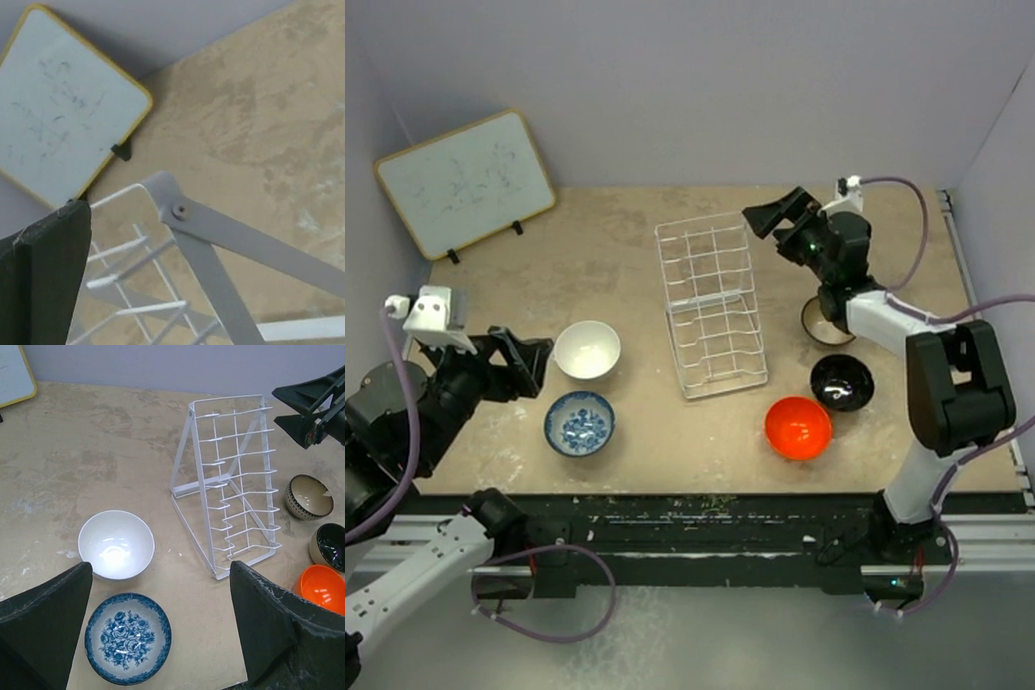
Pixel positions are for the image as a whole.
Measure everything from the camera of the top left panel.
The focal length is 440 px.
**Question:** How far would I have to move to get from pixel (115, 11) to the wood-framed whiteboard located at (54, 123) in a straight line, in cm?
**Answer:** Roughly 20.8 cm

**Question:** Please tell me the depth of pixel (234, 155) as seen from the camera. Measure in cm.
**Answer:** Roughly 46.7 cm

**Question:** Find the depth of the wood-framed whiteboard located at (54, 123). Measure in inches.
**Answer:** Roughly 27.4 in

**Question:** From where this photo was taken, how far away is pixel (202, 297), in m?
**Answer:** Roughly 0.449 m

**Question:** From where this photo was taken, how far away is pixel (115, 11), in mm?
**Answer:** Roughly 576 mm

